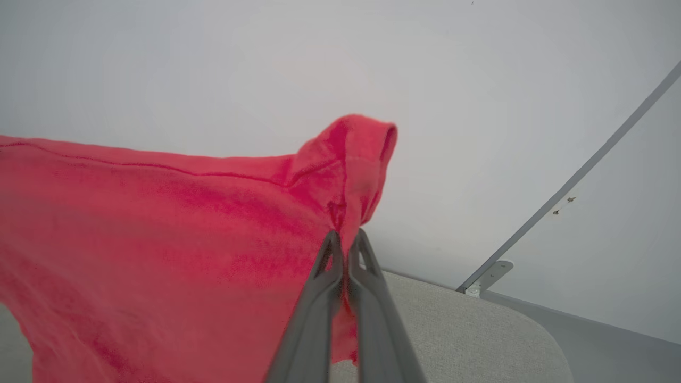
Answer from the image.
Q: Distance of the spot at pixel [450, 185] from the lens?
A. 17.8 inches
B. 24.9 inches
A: A
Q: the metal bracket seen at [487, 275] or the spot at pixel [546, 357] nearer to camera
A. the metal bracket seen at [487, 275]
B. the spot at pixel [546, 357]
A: B
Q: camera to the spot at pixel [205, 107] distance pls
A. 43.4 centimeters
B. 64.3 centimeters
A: A
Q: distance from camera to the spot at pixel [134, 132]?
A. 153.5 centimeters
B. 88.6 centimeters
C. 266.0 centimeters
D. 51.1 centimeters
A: D
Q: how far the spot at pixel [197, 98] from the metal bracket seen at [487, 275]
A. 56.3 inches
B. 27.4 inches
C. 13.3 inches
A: B
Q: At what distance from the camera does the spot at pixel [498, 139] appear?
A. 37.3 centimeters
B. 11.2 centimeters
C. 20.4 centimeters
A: A
